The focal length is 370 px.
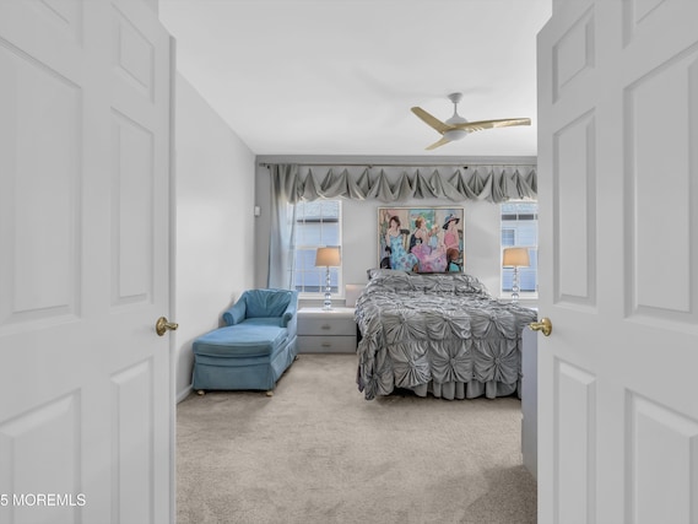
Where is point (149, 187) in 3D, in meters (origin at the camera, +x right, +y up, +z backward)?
(-0.64, 0.24, -1.22)

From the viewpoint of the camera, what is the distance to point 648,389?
2.61 ft

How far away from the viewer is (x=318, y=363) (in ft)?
13.6

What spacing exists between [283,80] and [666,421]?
3.14m

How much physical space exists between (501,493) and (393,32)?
2701 mm

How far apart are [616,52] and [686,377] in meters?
0.76

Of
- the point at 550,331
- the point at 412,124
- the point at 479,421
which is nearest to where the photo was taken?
the point at 550,331

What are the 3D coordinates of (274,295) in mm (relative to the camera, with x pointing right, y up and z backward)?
(-876, -389, -4392)

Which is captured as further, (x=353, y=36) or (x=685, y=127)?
(x=353, y=36)

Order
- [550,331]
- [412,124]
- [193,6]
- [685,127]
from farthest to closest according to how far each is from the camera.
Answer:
[412,124], [193,6], [550,331], [685,127]

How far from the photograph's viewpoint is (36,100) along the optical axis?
0.81m

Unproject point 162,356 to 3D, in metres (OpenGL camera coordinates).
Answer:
(-0.64, -0.33, -1.30)

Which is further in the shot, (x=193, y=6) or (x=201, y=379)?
(x=201, y=379)

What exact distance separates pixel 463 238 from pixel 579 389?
4301 mm

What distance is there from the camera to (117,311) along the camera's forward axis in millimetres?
1055

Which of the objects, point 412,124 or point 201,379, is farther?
point 412,124

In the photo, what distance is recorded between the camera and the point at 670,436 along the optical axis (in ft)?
2.48

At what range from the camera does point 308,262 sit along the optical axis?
5.34 m

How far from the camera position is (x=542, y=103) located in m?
1.26

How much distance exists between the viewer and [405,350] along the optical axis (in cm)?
297

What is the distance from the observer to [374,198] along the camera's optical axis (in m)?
5.17

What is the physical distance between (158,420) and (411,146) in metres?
4.26

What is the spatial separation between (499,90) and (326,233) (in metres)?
2.89
